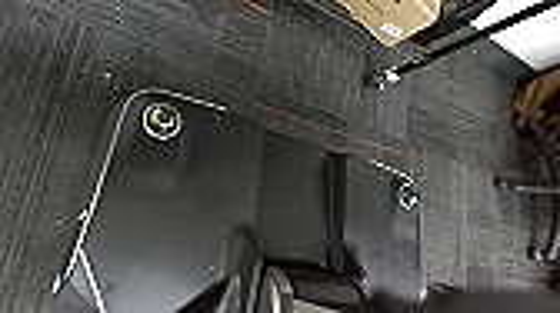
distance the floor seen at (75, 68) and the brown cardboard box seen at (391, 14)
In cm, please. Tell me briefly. It's about 74cm.
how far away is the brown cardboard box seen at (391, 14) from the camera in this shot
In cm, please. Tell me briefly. Estimated at 73cm.
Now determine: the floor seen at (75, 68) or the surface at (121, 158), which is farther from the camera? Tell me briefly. The floor seen at (75, 68) is further away.
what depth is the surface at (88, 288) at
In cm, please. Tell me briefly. Somewhere near 37cm.
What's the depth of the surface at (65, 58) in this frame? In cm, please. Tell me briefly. Around 63cm.
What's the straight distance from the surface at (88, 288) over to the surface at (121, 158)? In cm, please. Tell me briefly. Just about 17cm.
